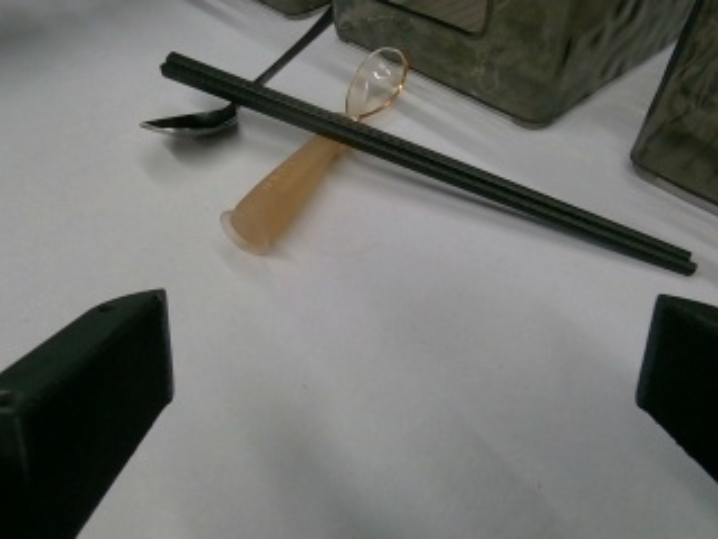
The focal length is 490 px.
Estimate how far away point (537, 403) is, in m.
0.136
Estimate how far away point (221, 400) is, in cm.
14.6
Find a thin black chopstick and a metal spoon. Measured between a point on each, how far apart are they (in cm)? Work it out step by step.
Thin black chopstick: pixel (180, 68), depth ≈ 22.7 cm
Metal spoon: pixel (200, 124), depth ≈ 22.7 cm
Gap in the image plane ≈ 2.8 cm
Depth gap = 22.7 - 22.7 = 0.0 cm
Distance = sqrt(gap in the image plane^2 + depth gap^2) = sqrt(2.8^2 + 0.0^2) = 2.8 cm
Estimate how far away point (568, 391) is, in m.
0.137
